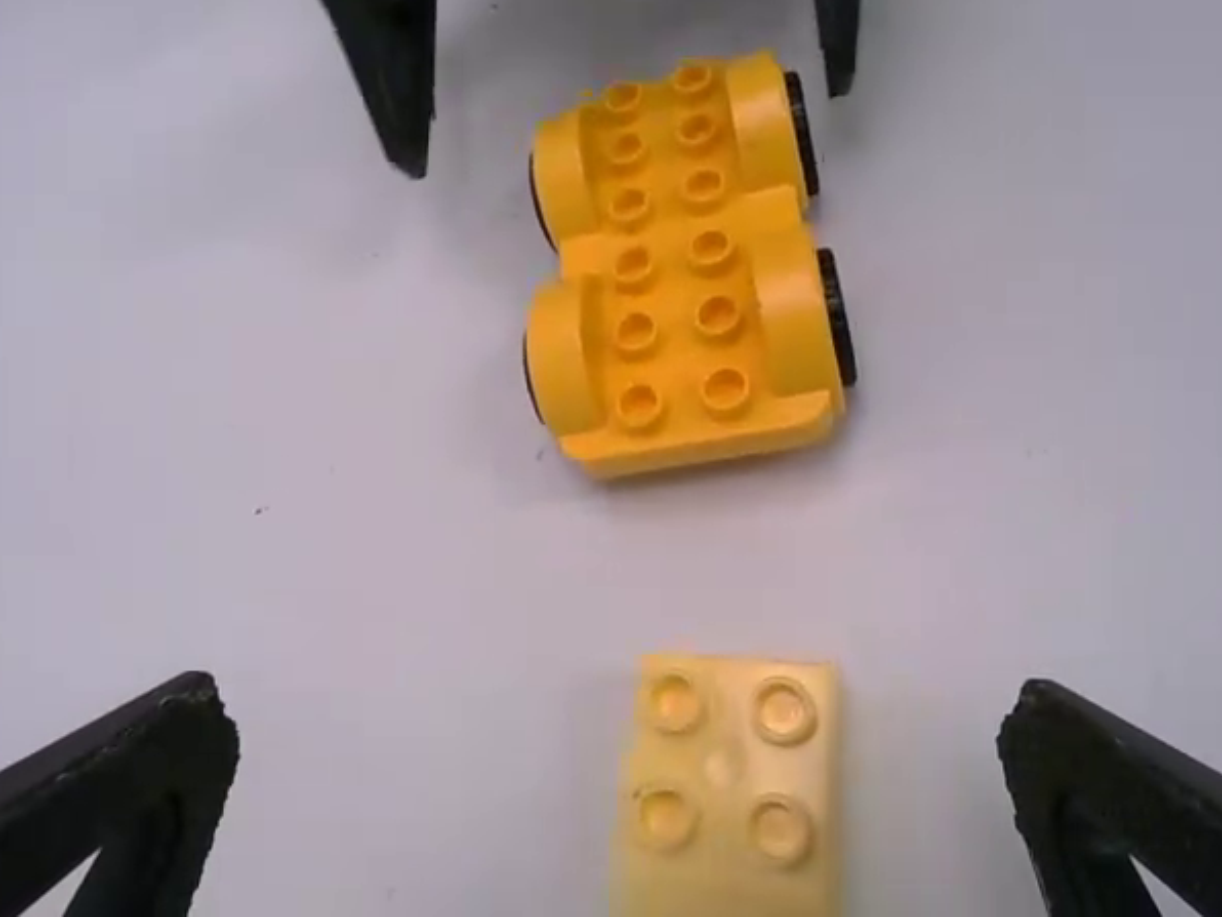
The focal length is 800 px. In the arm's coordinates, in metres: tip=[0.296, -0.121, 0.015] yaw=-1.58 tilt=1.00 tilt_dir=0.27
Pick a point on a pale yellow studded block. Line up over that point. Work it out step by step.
Pale yellow studded block: at (726, 817)
Spot straight below the gripper: (696, 750)
Offset right in the picture ~ 0.004 m
Offset up in the picture ~ -0.010 m
Picture right, in the arm's axes = (cos(yaw), sin(yaw)) = (cos(-1.58), sin(-1.58)) = (-0.009, -1.000)
Picture up, in the arm's axes = (-sin(yaw), cos(yaw)) = (1.000, -0.009)
Move = offset right * picture right + offset up * picture up = 0.004 * (-0.009, -1.000) + (-0.010) * (1.000, -0.009) = (-0.010, -0.004) m
Goal = tip + move = (0.296, -0.121) + (-0.010, -0.004) = (0.286, -0.125) m
Length of the move = sqrt((-0.010)**2 + (-0.004)**2) = 0.011 m
Already lined up (within 0.02 m)? 0.011 < 0.02, so yes
